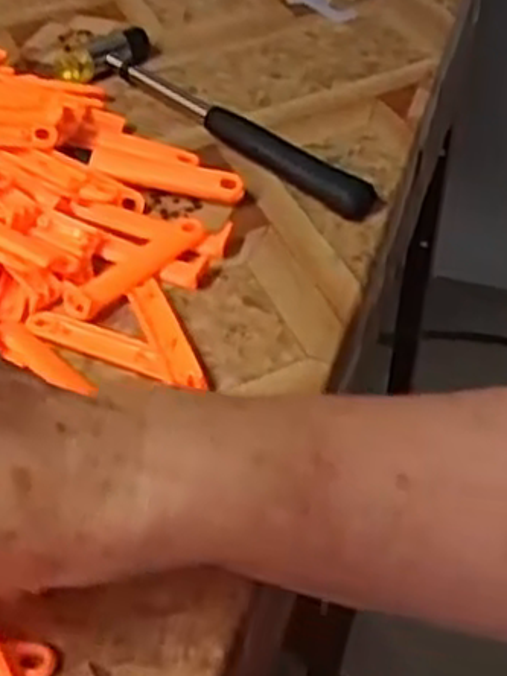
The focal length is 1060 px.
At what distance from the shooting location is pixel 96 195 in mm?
505

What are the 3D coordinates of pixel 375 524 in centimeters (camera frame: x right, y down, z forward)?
(3.5, 5.2, 31.5)

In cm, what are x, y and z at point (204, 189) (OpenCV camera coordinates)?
(-2.4, -7.4, 52.3)

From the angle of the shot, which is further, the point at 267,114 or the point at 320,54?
the point at 320,54

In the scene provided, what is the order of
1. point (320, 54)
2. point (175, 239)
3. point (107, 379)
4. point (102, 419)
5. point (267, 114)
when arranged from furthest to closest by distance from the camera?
1. point (320, 54)
2. point (267, 114)
3. point (175, 239)
4. point (107, 379)
5. point (102, 419)

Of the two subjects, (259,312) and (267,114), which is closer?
(259,312)

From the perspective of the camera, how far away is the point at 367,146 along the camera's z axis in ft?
1.867

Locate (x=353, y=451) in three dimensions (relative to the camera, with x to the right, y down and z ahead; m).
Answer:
(0.029, 0.032, 0.318)

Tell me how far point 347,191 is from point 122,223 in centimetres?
11.3

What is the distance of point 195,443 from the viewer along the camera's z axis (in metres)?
0.304

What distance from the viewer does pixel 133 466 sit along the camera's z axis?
11.73 inches

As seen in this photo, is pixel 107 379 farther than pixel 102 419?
Yes

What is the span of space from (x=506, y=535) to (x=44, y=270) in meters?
0.230

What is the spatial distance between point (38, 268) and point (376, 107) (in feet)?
0.798

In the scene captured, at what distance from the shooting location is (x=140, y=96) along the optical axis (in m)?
0.612

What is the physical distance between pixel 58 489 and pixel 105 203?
241mm

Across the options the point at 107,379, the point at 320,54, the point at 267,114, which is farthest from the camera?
the point at 320,54

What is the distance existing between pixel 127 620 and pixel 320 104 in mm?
346

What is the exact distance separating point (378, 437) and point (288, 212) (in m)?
0.219

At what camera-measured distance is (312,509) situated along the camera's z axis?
30.8cm

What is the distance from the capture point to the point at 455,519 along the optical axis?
31.9cm

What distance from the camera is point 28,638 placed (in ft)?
1.135

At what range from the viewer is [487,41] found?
4.473ft
